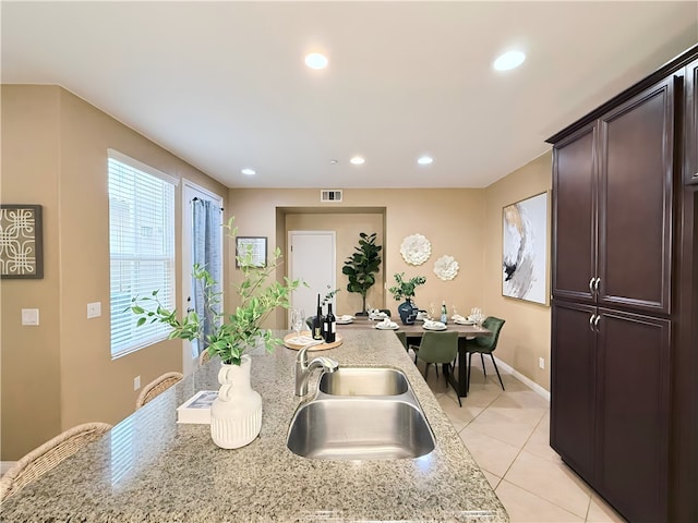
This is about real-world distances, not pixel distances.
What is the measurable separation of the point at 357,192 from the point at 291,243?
5.35 feet

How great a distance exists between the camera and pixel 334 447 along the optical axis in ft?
4.06

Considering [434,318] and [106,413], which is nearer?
[106,413]

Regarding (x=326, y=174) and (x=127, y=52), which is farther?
(x=326, y=174)

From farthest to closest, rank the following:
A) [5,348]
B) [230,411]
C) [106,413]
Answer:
[106,413] → [5,348] → [230,411]

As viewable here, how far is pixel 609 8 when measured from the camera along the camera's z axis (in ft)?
4.61

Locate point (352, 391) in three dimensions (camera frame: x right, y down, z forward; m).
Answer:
(0.02, 0.66, 1.58)

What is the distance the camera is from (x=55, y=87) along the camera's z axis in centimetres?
206

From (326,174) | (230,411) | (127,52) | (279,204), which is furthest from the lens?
(279,204)

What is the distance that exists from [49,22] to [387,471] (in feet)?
7.87

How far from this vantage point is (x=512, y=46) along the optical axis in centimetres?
165

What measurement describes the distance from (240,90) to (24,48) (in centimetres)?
111

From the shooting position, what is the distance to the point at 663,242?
57.8 inches

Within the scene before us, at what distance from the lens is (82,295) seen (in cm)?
223

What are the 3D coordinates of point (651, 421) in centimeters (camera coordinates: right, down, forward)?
(148, 78, 153)

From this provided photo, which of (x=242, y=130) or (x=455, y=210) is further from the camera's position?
(x=455, y=210)

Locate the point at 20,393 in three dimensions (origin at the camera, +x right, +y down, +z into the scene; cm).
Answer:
(-215, 87, 204)

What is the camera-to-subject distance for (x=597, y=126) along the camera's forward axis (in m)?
1.85

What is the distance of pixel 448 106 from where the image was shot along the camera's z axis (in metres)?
2.30

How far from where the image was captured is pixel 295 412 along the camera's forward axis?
45.2 inches

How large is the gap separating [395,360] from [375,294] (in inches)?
155

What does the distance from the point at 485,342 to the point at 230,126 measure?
347 cm

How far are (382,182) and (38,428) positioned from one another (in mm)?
4252
